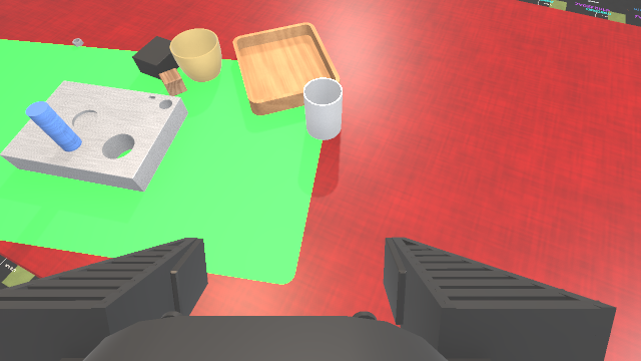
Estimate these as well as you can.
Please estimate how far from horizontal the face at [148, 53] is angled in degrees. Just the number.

0

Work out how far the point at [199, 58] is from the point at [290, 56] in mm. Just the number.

137

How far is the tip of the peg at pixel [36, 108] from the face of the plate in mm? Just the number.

61

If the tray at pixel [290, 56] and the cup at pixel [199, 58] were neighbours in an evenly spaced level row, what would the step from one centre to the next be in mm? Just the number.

124

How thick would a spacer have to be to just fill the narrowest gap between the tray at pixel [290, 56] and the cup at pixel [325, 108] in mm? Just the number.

22

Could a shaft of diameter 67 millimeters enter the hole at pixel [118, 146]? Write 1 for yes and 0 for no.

0

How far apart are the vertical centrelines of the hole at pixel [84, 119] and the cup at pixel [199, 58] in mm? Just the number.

174

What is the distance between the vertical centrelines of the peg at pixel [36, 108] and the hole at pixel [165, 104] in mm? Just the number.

118

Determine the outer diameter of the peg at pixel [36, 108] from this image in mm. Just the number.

22

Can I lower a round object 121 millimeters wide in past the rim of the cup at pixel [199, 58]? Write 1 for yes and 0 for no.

0

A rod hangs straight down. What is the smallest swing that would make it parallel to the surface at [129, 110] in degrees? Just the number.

90

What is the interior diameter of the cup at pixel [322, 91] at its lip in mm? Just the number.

44

